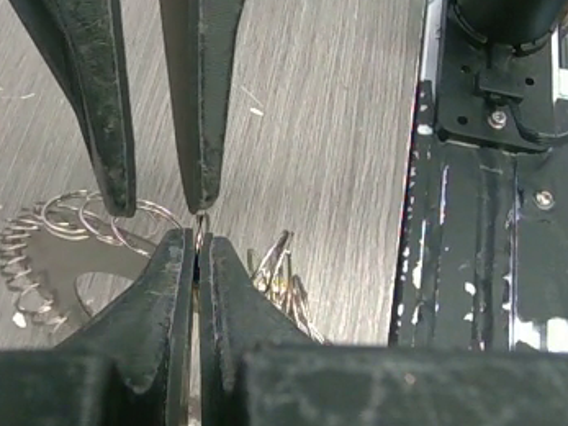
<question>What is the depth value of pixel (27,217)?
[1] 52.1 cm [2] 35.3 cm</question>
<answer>2</answer>
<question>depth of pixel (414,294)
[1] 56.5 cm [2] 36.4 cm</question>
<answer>2</answer>
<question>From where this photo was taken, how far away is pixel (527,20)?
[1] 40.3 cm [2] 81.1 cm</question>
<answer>1</answer>
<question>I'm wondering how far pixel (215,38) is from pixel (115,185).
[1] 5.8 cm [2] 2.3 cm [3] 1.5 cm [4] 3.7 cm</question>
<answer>4</answer>
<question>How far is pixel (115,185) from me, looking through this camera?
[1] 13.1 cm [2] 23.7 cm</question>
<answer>1</answer>
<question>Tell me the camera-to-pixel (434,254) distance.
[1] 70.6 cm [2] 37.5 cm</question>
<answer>2</answer>
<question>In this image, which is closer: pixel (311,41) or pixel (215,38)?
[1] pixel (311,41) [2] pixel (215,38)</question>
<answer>2</answer>
